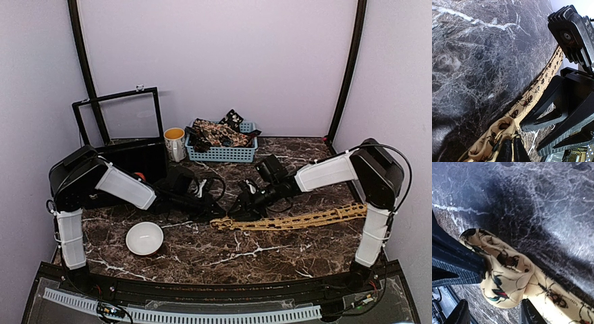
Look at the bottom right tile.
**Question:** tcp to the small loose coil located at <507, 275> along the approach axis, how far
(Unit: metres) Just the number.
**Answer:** 0.009

